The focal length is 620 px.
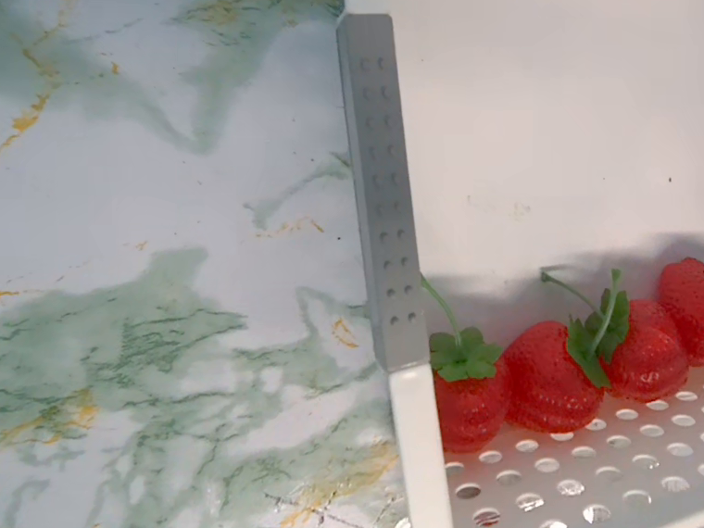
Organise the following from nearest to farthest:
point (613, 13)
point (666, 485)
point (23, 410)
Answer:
point (666, 485) → point (23, 410) → point (613, 13)

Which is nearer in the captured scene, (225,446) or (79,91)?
(79,91)

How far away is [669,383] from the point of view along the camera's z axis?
22.6 cm

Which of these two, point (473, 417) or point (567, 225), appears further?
point (567, 225)

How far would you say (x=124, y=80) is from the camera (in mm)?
214

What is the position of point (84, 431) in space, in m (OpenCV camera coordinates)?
(-0.082, 0.049, 0.223)

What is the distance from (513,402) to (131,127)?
0.522ft

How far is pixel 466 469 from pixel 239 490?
0.262 ft

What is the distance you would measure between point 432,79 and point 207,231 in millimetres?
96

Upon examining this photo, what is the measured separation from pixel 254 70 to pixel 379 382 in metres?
0.12

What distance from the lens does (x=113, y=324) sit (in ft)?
0.73

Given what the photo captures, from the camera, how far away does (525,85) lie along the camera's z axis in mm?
239

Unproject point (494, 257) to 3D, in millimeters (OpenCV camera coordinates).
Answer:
(58, -3, 243)

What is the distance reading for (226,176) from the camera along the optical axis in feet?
0.73

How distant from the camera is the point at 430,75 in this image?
9.12 inches

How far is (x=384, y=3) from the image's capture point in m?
0.15

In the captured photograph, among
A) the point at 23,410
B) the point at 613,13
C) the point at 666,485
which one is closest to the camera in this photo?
the point at 666,485

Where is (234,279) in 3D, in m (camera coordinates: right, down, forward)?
(-0.038, 0.004, 0.227)

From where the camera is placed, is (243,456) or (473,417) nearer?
(473,417)

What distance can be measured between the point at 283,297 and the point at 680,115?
186mm

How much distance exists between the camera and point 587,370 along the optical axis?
0.732ft

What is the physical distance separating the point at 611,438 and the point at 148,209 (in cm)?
18.0

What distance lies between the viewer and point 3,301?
21.5 centimetres
